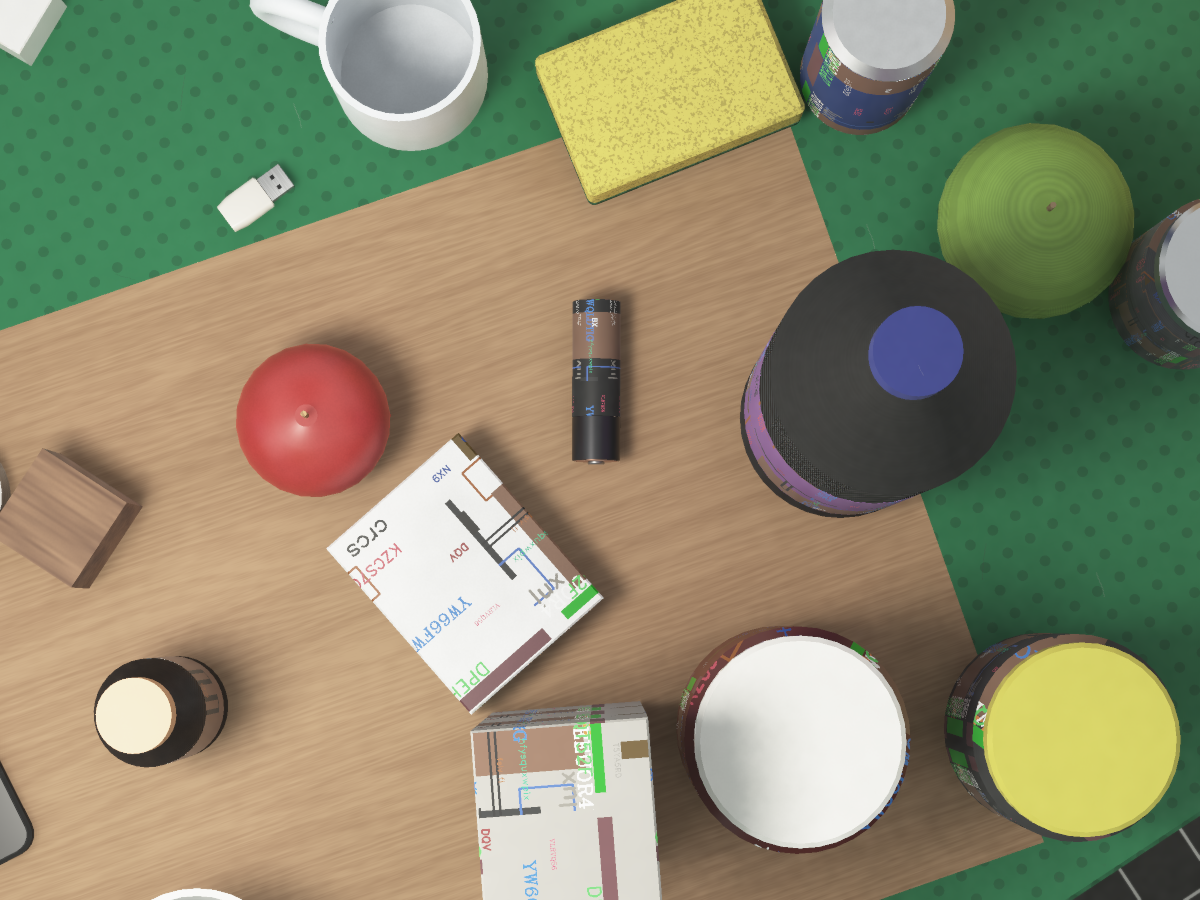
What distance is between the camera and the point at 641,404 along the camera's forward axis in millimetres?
1257

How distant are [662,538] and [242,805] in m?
0.217

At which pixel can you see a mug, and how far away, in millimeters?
[394,63], 1262 millimeters

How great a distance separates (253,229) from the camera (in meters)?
1.262

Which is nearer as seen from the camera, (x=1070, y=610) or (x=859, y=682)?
(x=859, y=682)

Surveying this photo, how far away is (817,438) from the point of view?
3.316 feet

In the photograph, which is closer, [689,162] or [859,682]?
[859,682]

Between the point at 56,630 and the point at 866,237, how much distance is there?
1.296 ft

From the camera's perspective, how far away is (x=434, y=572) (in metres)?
1.224

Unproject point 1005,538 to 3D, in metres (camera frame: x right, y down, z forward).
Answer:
(0.178, 0.039, 1.253)

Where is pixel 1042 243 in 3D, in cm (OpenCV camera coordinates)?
(18.3, -8.6, 118.6)

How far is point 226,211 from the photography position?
1.255 meters

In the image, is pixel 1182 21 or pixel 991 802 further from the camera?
pixel 1182 21

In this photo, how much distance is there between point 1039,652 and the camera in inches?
44.61

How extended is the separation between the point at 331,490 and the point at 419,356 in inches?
3.14

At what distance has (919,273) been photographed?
1007 millimetres

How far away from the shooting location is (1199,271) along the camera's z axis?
115.1cm

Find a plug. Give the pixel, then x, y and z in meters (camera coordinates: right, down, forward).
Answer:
[255,198], at (-0.151, -0.110, 1.255)

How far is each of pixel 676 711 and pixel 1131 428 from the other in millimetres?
235
